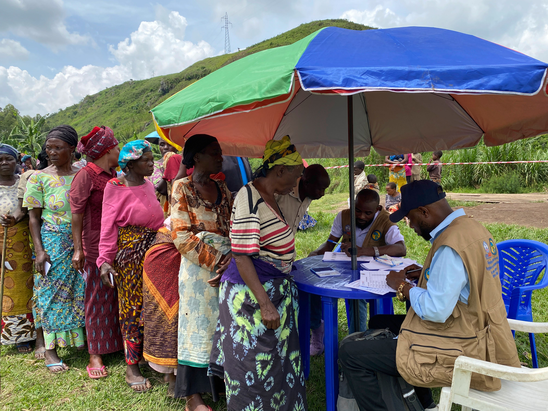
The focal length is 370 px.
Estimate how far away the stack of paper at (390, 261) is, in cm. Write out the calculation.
Edge pixels: (377, 257), (400, 264)
Physical span ≈ 19.7 cm
Span in pixels = sqrt((400 - 377)^2 + (264 - 257)^2) = 24 px
Depth = focal length * physical span / span in pixels = 370 * 19.7 / 24 = 303.7 cm
